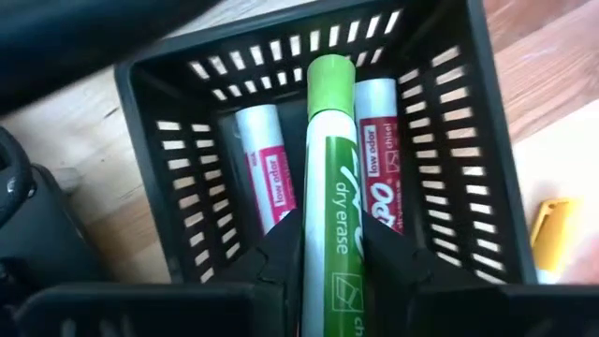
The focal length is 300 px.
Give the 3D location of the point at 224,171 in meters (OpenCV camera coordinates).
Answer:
(-0.036, 0.000, 0.142)

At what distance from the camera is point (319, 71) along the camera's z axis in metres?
0.106

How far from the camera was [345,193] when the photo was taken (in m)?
0.085

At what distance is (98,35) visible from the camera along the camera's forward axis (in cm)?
13.3

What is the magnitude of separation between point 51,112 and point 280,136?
11.2 cm

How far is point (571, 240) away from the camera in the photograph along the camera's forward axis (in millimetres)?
155

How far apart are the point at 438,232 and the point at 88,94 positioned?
180 mm

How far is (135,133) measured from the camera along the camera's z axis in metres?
0.094

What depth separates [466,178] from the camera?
0.115m

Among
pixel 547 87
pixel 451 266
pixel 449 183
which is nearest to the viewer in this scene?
pixel 451 266

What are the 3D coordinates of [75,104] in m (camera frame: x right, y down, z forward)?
(-0.109, -0.032, 0.145)

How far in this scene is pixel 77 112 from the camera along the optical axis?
0.145m

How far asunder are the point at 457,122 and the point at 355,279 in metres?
0.072

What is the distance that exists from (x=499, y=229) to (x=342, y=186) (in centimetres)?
6.3

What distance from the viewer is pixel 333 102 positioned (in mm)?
99

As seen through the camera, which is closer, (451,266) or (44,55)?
(451,266)

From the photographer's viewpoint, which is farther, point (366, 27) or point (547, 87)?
point (547, 87)
